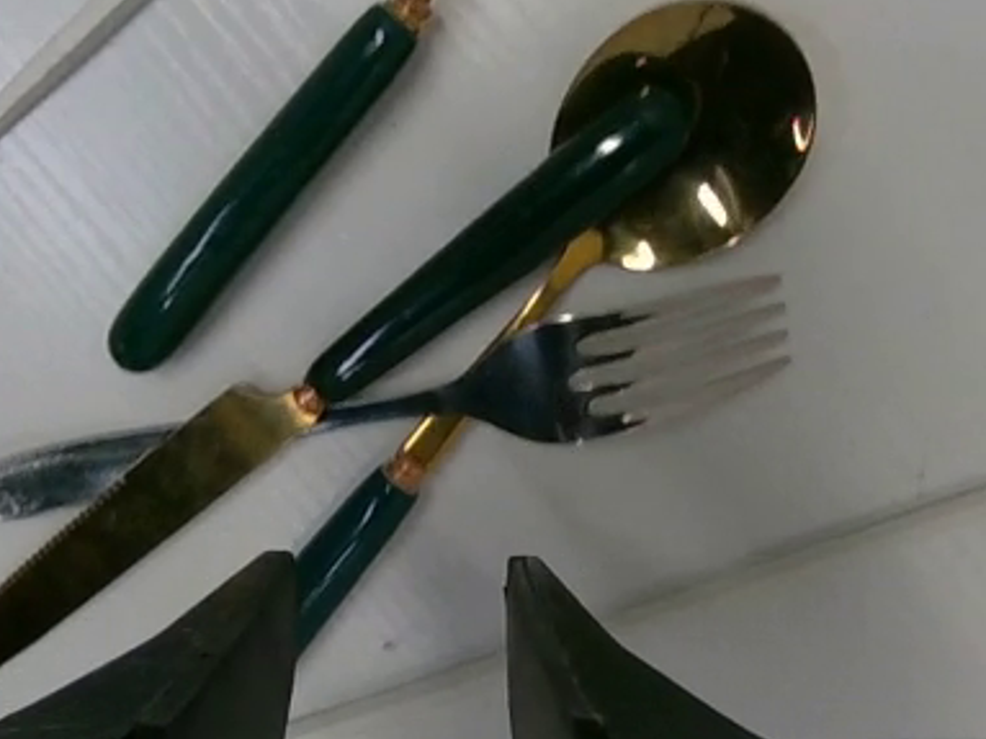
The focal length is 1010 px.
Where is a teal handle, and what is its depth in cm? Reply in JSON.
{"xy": [359, 68], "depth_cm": 16.6}
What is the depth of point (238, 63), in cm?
17.8
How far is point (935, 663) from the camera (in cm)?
20.8
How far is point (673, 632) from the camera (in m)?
0.21
